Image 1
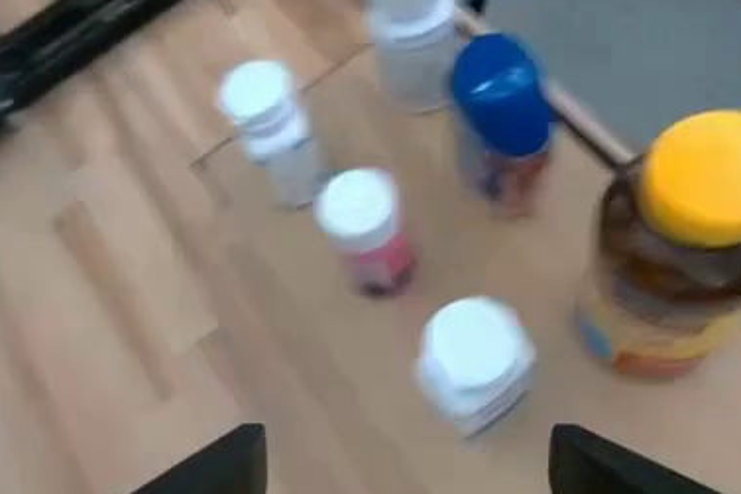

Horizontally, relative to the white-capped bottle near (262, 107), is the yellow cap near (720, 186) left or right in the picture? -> right
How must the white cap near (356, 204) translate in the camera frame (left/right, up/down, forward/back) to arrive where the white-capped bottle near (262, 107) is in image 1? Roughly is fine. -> 5 cm to the left; 6 cm up; 3 cm forward
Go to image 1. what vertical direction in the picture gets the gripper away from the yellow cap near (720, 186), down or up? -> down
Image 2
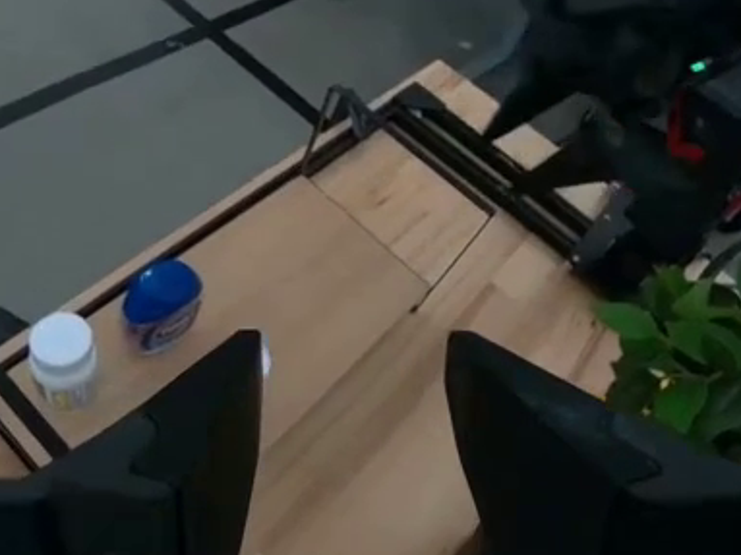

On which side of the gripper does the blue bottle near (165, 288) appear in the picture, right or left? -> left
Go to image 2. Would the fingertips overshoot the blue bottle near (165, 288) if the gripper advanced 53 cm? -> yes
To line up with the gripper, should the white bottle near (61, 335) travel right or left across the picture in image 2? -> right
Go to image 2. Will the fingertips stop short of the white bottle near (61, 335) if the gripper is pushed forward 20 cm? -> yes
